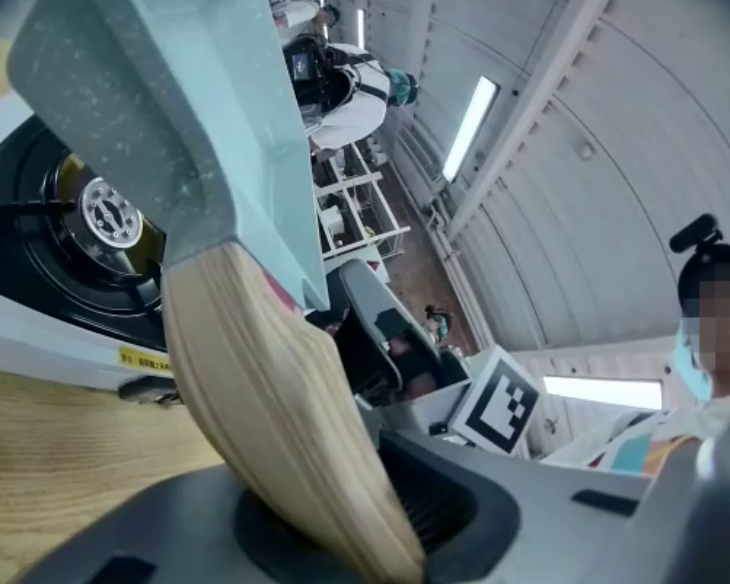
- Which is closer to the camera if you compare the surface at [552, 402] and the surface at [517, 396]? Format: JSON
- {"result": "surface at [517, 396]"}
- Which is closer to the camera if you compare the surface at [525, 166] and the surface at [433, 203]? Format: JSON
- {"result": "surface at [525, 166]"}
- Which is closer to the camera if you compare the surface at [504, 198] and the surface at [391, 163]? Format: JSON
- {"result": "surface at [504, 198]"}
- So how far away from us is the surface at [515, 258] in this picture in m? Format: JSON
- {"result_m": 2.24}
